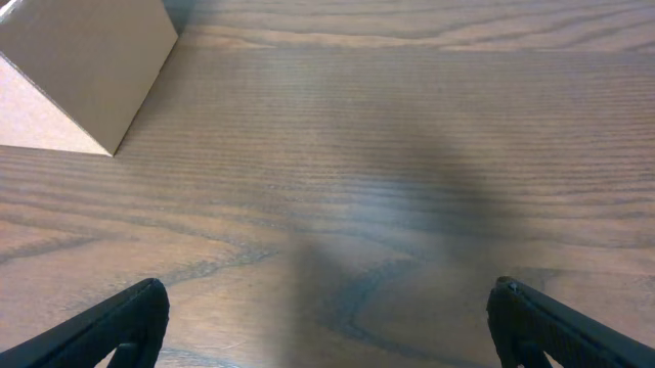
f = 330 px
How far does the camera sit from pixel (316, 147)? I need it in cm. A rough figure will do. Roughly 23 centimeters from the viewpoint.
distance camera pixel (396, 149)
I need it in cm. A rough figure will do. Estimated at 23 centimeters.
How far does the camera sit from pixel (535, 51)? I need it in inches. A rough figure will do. The depth is 10 inches.
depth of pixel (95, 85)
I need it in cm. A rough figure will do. The depth is 21 centimeters.
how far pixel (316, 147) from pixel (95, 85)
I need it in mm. About 150 millimeters.
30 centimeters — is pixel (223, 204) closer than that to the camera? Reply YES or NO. YES.
